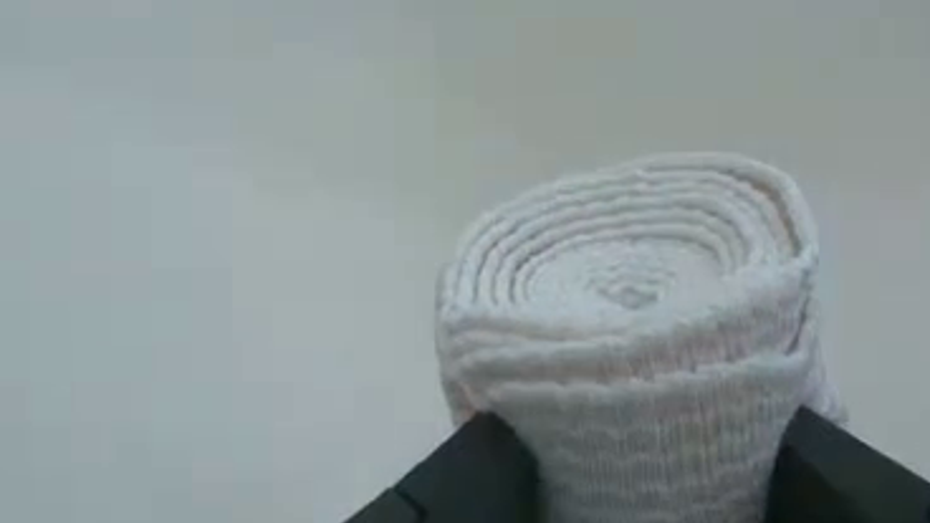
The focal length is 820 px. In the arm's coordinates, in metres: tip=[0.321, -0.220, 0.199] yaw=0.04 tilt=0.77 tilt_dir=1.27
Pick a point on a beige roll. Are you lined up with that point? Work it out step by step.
Beige roll: at (630, 334)
Going straight down, the gripper lands at: (638, 417)
Gap right in the picture ≈ -0.011 m
Gap up in the picture ≈ 0.003 m
Picture right, in the arm's axes = (cos(yaw), sin(yaw)) = (cos(0.04), sin(0.04)) = (0.999, 0.040)
Picture up, in the arm's axes = (-sin(yaw), cos(yaw)) = (-0.040, 0.999)
Move = gap right × picture right + gap up × picture up = -0.011 × (0.999, 0.040) + 0.003 × (-0.040, 0.999) = (-0.011, 0.003) m
Goal = tip + move = (0.321, -0.220) + (-0.011, 0.003) = (0.310, -0.217) m
Length of the move = √((-0.011)² + 0.003²) = 0.011 m
Lined up (within 0.02 m)? 0.011 < 0.02, so yes
